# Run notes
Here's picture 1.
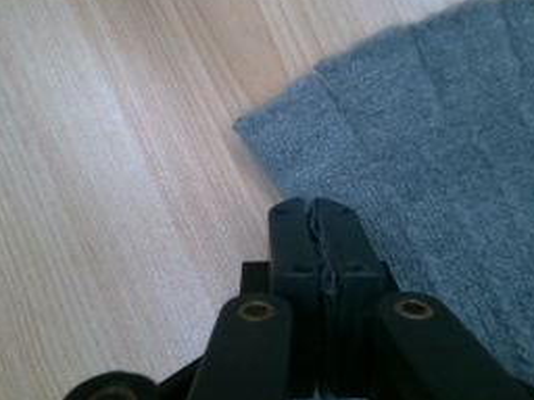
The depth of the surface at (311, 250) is 8.2 cm.
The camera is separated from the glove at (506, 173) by 11.0 cm.
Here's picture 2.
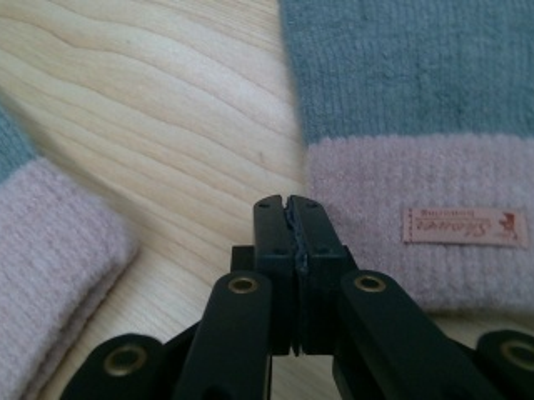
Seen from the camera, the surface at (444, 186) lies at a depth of 11.9 cm.
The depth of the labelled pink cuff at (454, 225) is 11.4 cm.
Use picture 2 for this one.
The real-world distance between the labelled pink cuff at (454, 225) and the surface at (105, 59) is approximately 14.4 cm.
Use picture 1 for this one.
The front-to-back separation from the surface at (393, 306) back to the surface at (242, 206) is 5.1 cm.
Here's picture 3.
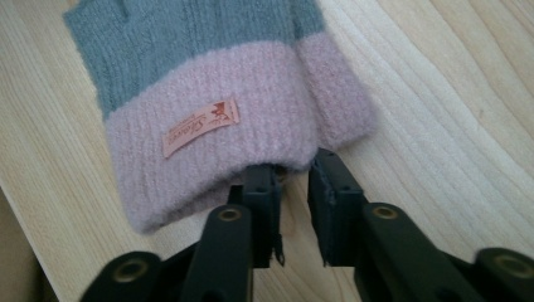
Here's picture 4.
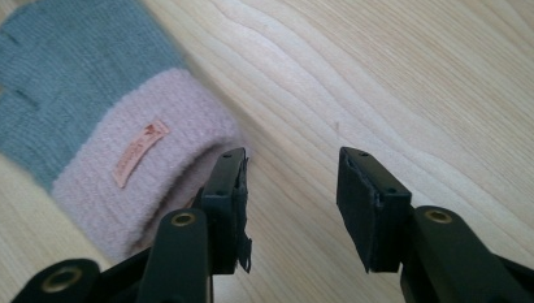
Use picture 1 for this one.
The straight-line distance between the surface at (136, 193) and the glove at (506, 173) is 9.6 cm.
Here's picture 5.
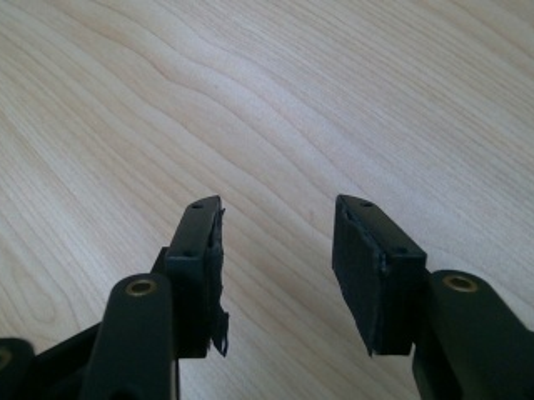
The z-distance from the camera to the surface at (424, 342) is 7.1 cm.
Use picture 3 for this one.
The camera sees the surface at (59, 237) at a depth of 13.8 cm.
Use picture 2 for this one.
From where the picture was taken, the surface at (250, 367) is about 5.0 cm away.
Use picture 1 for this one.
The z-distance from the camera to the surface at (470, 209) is 11.2 cm.
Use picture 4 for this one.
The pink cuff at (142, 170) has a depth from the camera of 11.5 cm.
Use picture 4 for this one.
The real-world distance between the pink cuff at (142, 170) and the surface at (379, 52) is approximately 14.6 cm.
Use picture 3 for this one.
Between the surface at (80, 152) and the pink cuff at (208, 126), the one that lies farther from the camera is the surface at (80, 152).
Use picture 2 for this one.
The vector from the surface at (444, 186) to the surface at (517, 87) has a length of 4.3 cm.
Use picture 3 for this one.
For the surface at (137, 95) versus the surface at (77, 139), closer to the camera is the surface at (137, 95).
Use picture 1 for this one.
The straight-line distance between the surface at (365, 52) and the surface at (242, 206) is 5.2 cm.
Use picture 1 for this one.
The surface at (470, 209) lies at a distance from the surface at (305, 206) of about 4.1 cm.
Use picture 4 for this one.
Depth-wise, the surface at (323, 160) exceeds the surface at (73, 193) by 3.3 cm.
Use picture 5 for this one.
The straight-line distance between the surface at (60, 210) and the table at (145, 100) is 6.4 cm.
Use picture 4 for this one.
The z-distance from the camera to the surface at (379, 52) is 16.8 cm.
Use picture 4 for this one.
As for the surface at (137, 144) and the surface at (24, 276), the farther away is the surface at (24, 276).
